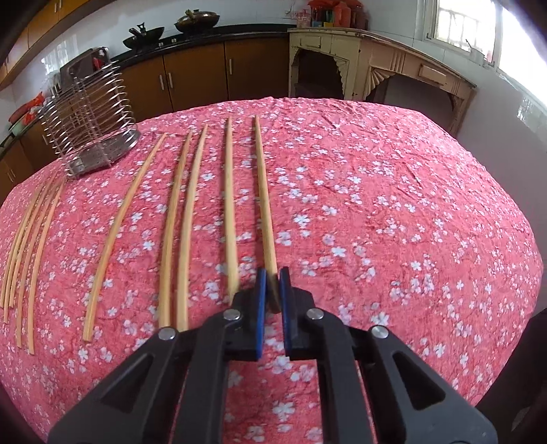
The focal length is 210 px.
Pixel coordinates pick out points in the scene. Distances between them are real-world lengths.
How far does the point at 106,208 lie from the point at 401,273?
10.48 inches

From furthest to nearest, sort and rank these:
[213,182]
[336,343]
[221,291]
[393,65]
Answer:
[393,65]
[213,182]
[221,291]
[336,343]

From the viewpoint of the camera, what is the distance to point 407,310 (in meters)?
0.111

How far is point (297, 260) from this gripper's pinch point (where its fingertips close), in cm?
2.0

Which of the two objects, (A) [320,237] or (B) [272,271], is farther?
(A) [320,237]

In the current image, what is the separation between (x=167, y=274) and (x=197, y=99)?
1330mm

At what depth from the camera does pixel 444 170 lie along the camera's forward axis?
220mm

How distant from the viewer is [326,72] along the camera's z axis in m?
1.063

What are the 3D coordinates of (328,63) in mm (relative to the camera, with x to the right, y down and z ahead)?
(350, -1006, 1006)

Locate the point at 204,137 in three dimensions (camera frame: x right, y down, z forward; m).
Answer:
(-0.083, -0.103, 0.230)

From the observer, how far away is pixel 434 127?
1.111ft

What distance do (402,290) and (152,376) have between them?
0.147 m

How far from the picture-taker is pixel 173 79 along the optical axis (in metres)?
0.937

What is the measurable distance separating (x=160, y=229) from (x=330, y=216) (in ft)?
0.440

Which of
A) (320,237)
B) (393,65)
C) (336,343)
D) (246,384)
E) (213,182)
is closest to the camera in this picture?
(336,343)

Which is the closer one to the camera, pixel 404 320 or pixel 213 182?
pixel 404 320

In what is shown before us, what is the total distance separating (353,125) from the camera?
275mm

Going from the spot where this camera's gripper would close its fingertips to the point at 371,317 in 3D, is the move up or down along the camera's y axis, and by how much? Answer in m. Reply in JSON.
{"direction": "down", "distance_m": 0.022}

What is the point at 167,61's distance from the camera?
2.731 ft

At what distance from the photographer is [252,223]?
15.3 cm

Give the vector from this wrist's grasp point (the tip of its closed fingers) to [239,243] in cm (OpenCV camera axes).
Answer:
(-2.4, -2.2, 1.4)

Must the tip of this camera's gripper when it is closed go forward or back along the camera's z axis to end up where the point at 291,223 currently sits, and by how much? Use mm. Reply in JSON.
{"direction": "forward", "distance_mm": 26}

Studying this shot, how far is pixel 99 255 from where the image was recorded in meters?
0.130

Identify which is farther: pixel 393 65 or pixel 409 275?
pixel 393 65

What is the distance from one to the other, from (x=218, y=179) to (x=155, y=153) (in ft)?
0.354

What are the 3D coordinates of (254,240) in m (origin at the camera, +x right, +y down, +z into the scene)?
(-0.013, 0.012, 0.145)

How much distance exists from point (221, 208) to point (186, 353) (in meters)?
0.117
